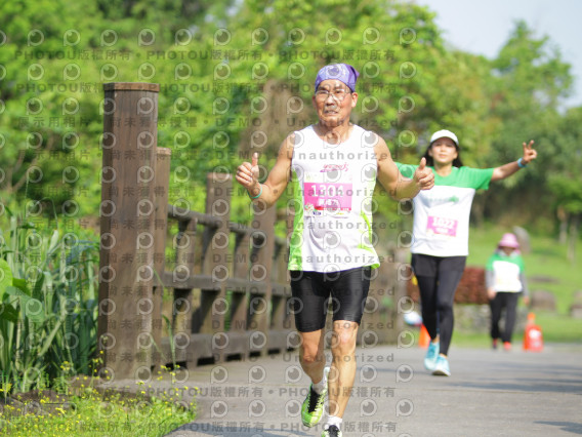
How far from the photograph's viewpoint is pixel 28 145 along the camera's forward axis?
133 ft

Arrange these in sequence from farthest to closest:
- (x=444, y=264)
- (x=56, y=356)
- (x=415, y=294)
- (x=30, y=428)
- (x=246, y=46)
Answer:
(x=415, y=294), (x=246, y=46), (x=444, y=264), (x=56, y=356), (x=30, y=428)

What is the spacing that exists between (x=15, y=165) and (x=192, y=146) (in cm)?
1050

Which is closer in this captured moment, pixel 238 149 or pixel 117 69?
pixel 238 149

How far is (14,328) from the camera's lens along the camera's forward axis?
12183 mm

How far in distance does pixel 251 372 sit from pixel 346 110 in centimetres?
588

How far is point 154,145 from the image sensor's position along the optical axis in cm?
1262

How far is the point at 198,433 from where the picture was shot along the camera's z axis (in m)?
9.39

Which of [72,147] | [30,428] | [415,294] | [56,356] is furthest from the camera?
[415,294]

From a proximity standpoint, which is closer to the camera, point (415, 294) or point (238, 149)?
point (238, 149)

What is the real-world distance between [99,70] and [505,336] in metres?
23.2

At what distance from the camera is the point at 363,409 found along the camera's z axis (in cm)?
1135

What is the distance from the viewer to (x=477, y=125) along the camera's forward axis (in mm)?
62589

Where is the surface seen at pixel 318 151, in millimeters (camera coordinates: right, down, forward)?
(136, -336, 9804)

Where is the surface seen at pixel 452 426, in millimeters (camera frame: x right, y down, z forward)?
(850, 1093, 10315)

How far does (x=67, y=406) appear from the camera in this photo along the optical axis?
1072 centimetres

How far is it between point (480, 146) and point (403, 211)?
1300 cm

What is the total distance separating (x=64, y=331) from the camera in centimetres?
1248

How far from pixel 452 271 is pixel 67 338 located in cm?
504

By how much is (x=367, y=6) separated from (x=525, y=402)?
38938 mm

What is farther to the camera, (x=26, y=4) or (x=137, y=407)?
(x=26, y=4)

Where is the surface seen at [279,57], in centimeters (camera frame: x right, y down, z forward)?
(-27, -366, 4469)

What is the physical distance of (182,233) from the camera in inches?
583
